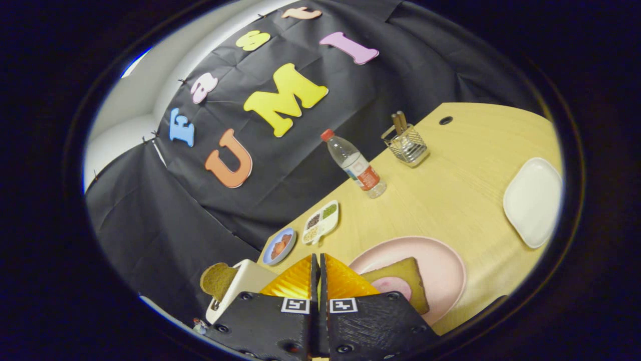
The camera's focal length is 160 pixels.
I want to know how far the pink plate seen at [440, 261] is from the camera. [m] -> approximately 0.149 meters
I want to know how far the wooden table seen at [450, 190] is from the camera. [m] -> approximately 0.250 meters
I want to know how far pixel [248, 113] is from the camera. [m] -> approximately 0.700 meters
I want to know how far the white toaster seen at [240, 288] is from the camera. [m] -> approximately 0.172 meters
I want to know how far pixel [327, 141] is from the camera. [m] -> approximately 0.380 meters
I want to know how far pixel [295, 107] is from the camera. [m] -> approximately 0.683 meters
